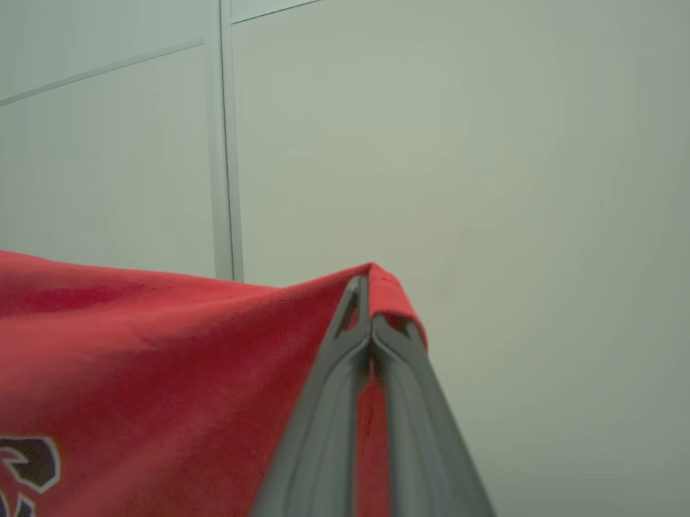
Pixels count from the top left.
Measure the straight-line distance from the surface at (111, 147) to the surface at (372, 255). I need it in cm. Approx. 71.9 centimetres
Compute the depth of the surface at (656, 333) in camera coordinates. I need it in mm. Approx. 524 millimetres
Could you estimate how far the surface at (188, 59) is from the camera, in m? Approx. 0.789 metres
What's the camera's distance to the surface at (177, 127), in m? Approx. 0.812 metres
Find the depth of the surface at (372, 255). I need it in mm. Approx. 666 millimetres
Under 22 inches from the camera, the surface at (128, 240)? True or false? False
